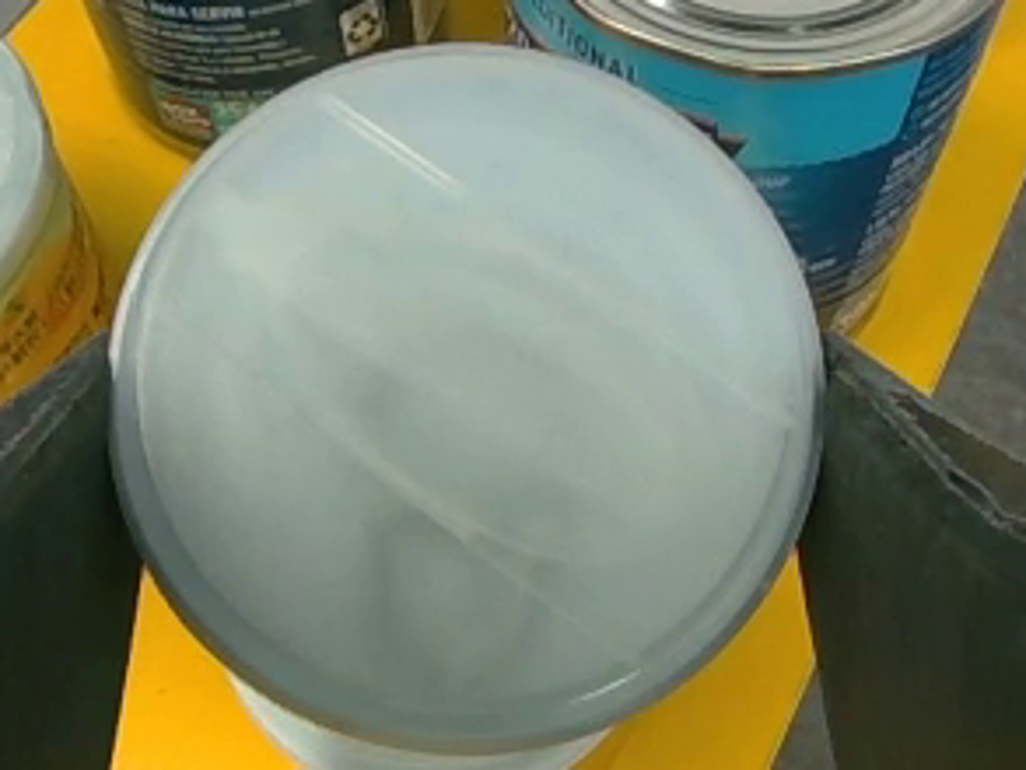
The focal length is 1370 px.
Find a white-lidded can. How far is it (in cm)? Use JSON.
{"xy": [463, 393], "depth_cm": 12.5}
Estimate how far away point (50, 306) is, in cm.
23.4
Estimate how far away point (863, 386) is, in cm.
12.4
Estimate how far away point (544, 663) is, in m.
0.120
